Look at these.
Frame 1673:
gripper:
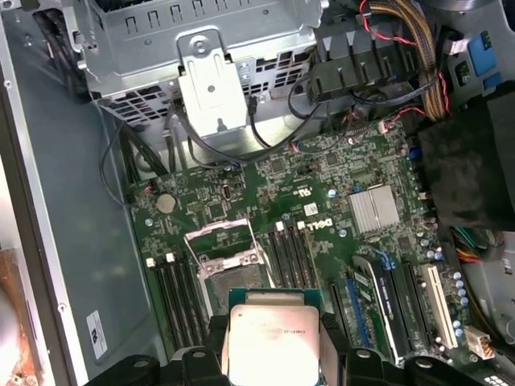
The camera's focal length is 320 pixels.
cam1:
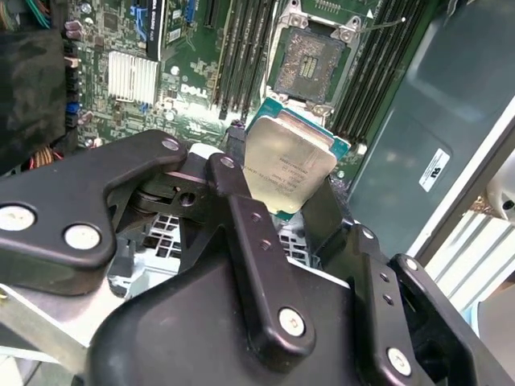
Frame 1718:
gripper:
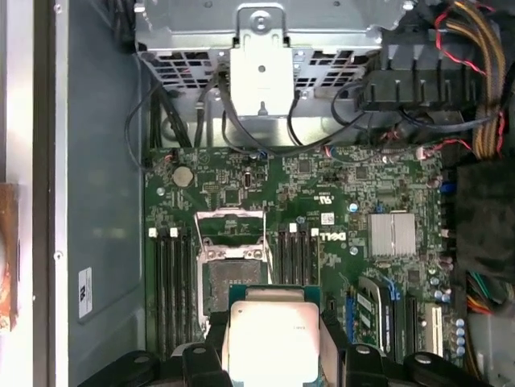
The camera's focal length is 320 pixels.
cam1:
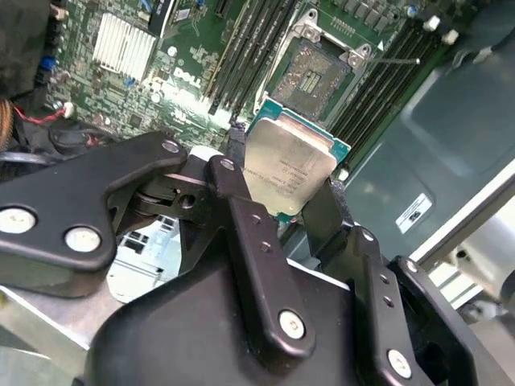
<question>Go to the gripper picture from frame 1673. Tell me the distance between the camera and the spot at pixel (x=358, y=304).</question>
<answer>32.3 cm</answer>
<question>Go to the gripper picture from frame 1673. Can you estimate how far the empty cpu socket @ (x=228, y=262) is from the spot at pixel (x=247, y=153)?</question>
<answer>11.6 cm</answer>
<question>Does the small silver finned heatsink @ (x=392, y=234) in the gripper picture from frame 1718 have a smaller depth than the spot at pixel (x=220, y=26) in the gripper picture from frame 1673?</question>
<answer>no</answer>
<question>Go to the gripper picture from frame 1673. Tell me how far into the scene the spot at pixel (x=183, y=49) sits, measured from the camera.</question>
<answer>25.9 cm</answer>
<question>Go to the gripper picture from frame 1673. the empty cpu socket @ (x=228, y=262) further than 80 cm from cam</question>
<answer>no</answer>
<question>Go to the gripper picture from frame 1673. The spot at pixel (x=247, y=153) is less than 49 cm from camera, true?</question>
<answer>yes</answer>
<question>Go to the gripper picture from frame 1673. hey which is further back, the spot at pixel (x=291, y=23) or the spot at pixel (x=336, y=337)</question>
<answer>the spot at pixel (x=291, y=23)</answer>
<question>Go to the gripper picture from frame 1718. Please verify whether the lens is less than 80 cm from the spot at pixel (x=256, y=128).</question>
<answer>yes</answer>
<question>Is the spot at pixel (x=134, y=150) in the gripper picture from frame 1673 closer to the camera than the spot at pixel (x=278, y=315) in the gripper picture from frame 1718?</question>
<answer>no</answer>
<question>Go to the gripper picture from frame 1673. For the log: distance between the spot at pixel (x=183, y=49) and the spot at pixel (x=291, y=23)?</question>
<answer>9.0 cm</answer>
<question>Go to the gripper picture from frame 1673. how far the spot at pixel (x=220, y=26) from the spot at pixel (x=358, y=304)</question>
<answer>29.0 cm</answer>
